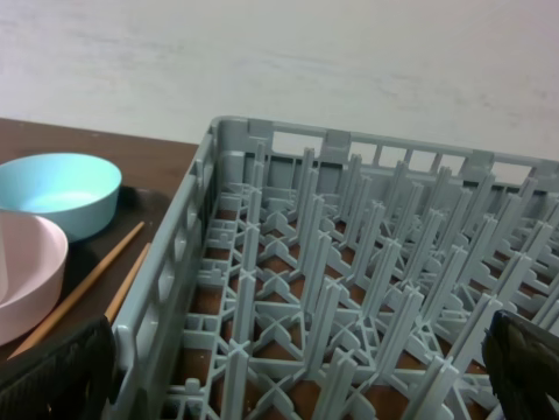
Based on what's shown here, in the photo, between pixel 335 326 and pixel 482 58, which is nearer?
pixel 335 326

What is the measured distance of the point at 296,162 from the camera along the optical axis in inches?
17.10

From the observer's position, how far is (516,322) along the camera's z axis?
3.09 inches

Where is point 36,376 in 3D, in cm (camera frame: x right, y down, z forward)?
(-4.5, 3.1, 7.1)

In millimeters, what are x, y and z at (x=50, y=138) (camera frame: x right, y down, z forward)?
(-330, -104, 553)

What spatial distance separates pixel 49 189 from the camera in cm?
40.9

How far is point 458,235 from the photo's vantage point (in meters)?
0.405

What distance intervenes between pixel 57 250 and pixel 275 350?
0.187m

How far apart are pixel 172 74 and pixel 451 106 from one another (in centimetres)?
41.4

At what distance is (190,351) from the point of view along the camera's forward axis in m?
0.274

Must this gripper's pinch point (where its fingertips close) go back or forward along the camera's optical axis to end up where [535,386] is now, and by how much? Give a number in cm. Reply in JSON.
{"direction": "back", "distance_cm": 2.5}

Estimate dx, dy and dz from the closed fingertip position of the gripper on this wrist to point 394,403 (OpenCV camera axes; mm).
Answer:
(78, 101, 167)

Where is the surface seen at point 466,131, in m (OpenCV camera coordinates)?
(0.291, -0.122, 0.575)

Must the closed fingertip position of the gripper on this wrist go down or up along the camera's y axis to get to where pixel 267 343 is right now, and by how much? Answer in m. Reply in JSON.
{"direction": "down", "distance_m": 0.067}

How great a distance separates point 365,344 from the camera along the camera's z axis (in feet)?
0.952

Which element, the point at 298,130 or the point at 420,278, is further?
the point at 298,130

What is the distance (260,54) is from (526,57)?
1.243ft

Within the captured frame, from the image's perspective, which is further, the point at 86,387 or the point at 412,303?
the point at 412,303

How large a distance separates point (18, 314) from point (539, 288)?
1.504ft

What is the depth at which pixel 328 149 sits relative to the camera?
42.1 centimetres

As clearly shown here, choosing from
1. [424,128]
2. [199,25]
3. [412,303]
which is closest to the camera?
[412,303]

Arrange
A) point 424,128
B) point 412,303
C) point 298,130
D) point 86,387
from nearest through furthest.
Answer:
1. point 86,387
2. point 412,303
3. point 298,130
4. point 424,128

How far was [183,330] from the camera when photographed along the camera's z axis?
0.911 feet

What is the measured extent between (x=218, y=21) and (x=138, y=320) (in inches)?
18.15

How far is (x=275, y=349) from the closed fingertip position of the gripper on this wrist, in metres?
0.203

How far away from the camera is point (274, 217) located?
410 mm

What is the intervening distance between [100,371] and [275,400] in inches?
7.12
